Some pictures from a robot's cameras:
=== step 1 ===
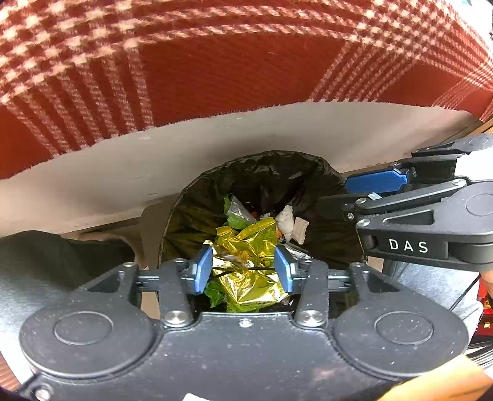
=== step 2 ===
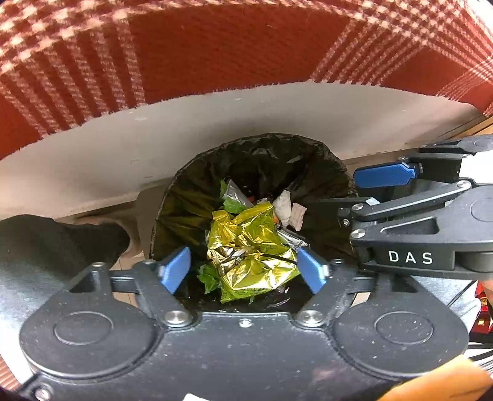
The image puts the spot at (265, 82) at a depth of 15.1 cm.
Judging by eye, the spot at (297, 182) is 36.2 cm from the camera.
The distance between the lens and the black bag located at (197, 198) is 28.9 cm.
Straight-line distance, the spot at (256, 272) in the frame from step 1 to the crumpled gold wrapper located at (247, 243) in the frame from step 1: 5.0 cm.
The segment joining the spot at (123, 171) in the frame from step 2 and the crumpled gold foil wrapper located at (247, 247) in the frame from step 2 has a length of 24.7 cm.
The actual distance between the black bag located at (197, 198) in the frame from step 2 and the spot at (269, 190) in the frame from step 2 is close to 13.3 cm.
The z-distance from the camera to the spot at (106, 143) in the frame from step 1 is 22.5 cm.
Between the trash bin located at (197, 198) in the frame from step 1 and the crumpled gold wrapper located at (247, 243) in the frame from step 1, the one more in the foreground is the trash bin.
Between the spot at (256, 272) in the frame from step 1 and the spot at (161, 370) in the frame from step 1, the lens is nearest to the spot at (161, 370) in the frame from step 1.
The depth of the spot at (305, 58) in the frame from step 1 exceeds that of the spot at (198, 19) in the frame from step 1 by 4.3 cm.
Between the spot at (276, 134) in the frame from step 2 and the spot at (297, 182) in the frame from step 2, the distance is 11.4 cm.
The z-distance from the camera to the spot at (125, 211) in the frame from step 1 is 48.2 cm.
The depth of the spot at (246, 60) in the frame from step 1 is 11.4 cm.
